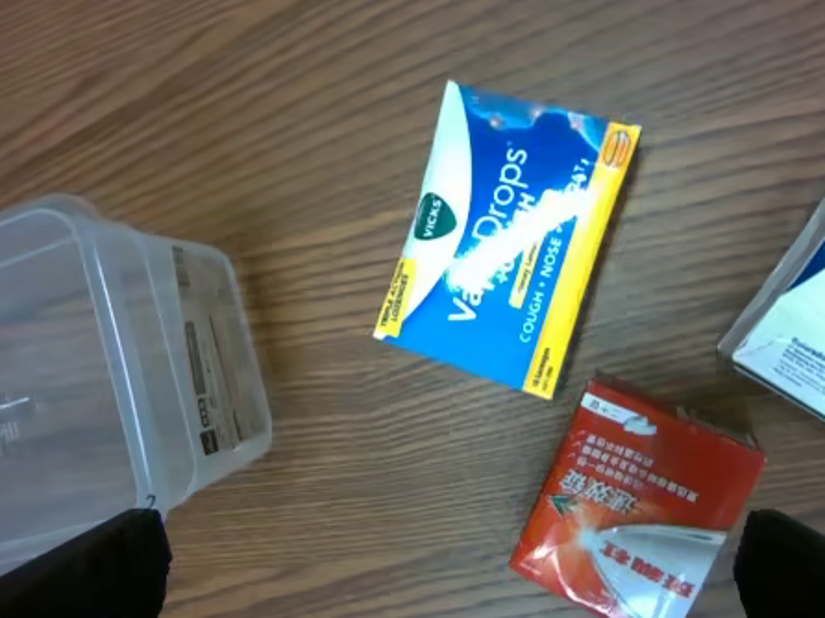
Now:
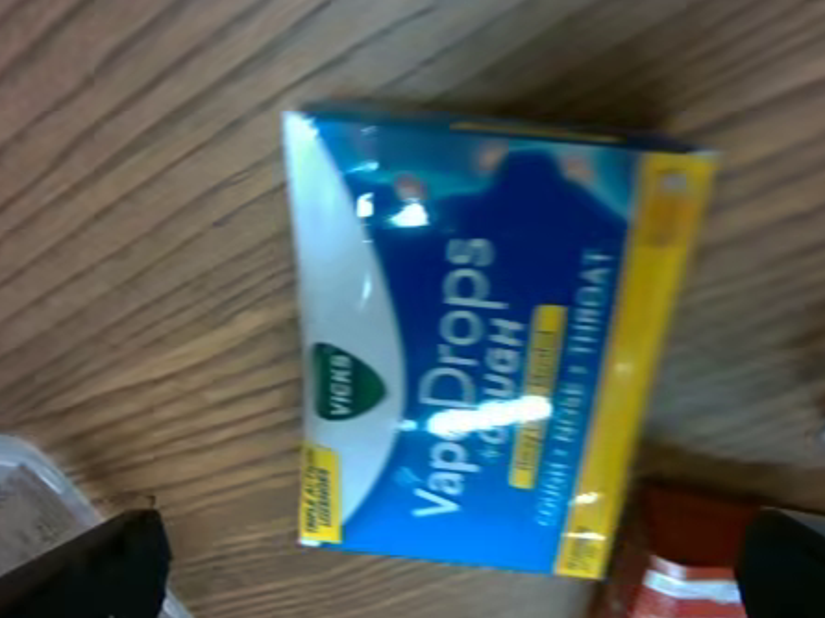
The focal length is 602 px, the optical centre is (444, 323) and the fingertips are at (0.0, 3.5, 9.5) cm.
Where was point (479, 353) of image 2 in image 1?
[510, 211]
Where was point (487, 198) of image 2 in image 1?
[531, 130]
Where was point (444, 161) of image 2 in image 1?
[515, 111]
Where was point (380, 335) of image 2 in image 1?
[461, 191]
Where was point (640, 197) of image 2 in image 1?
[605, 142]
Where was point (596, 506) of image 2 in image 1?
[556, 332]
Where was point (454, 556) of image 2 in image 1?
[465, 363]
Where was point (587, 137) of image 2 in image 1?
[584, 113]
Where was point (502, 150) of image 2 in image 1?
[542, 110]
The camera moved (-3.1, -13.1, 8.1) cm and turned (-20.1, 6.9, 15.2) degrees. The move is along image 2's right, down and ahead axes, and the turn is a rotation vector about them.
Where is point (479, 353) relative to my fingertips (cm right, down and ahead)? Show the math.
Match in image 1: (510, 211)
Lens distortion: small
Without the rotation = (510, 211) rotated by (20.1, -6.9, -15.2) degrees = (375, -36)
Disparity in y = -36 − 353 = -389 px
Pixels from centre = -36 − 323 = -359 px
Depth = (focal length × move down − pixels from centre × move ahead) ÷ disparity = (602 × (-13.1) − (-359) × 8.1) ÷ (-389) = (-7886.2 − (-2907.9)) ÷ (-389) = -4978.3 ÷ (-389) = 12.8 cm
Right of the camera = (x − centre x) × depth ÷ focal length = (479 − 444) × 12.8 ÷ 602 = 0.7 cm
Down from the camera = (y − centre y) × depth ÷ focal length = (353 − 323) × 12.8 ÷ 602 = 0.6 cm
From the fingertips = (right, down, depth) − fingertips = (0.7, 0.6, 12.8) − (0.0, 3.5, 9.5) = (0.7, -2.9, 3.3) cm
Would closing now pinch that exact spot? no
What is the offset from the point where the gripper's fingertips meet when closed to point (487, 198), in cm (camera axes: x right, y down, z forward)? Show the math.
Match in image 1: (531, 130)
Lens distortion: small
Without the rotation = (531, 130) rotated by (20.1, -6.9, -15.2) degrees = (372, -151)
Disparity in y = -151 − 198 = -349 px
Pixels from centre = -151 − 323 = -474 px
Depth = (focal length × move down − pixels from centre × move ahead) ÷ disparity = (602 × (-13.1) − (-474) × 8.1) ÷ (-349) = (-7886.2 − (-3839.4)) ÷ (-349) = -4046.8 ÷ (-349) = 11.6 cm
Right of the camera = (x − centre x) × depth ÷ focal length = (487 − 444) × 11.6 ÷ 602 = 0.8 cm
Down from the camera = (y − centre y) × depth ÷ focal length = (198 − 323) × 11.6 ÷ 602 = -2.4 cm
From the fingertips = (right, down, depth) − fingertips = (0.8, -2.4, 11.6) − (0.0, 3.5, 9.5) = (0.8, -5.9, 2.1) cm
Would closing now pinch that exact spot? no
